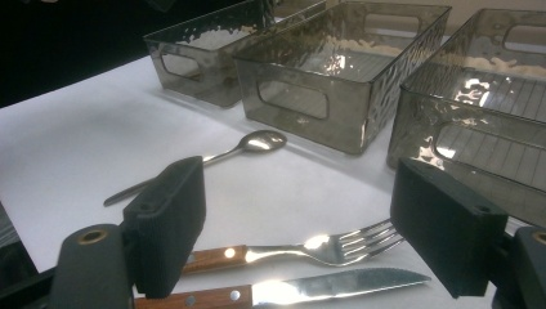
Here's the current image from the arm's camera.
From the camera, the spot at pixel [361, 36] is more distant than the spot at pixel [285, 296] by 0.287 meters.
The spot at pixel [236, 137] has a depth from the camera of 0.314 meters.
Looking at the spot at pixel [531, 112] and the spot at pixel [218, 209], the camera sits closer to the spot at pixel [218, 209].
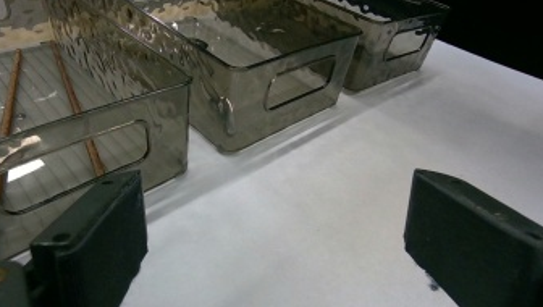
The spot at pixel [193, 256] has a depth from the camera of 0.205 meters.
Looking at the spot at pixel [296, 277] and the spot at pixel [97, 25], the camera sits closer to the spot at pixel [296, 277].
